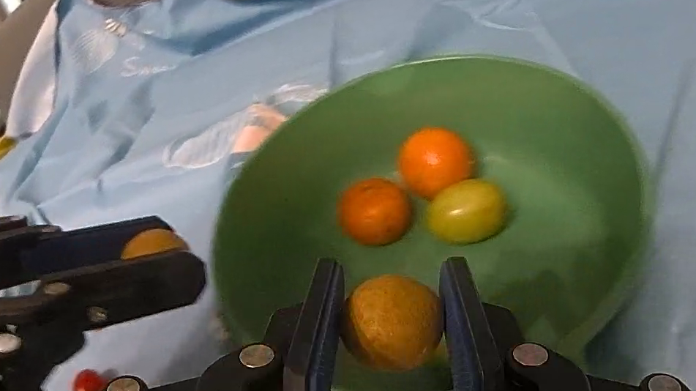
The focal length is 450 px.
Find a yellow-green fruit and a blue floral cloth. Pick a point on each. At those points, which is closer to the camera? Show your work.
Yellow-green fruit: at (465, 213), depth ≈ 24.5 cm
Blue floral cloth: at (688, 63), depth ≈ 32.6 cm
Depths: 24.5 < 32.6
Closer: yellow-green fruit
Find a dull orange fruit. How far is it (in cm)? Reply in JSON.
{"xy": [393, 321], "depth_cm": 10.1}
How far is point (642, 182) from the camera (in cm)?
16.1
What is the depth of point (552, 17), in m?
0.425
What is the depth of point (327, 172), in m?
0.285
